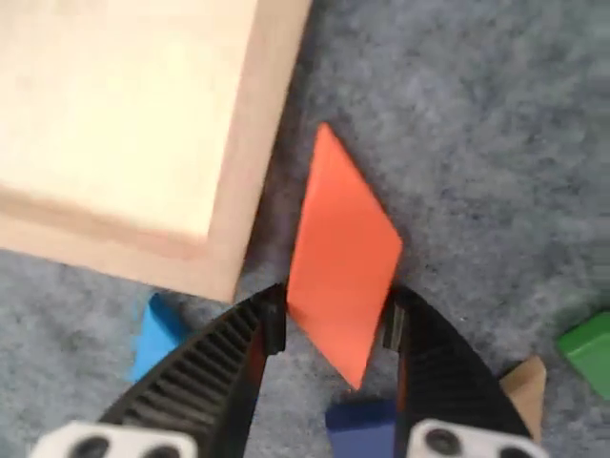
what is distance between the point at [152, 149] and the point at [137, 24]
In centimetres, please. 2.9
Estimate the distance between the camera and the point at [342, 322]. In centimetres, please. 12.1
Tell me how far into the scene the point at [81, 157] sits, measured from the camera. In centimetres, please. 11.2
How much distance separates the camera from the point at [152, 149], in centimetres? 11.0
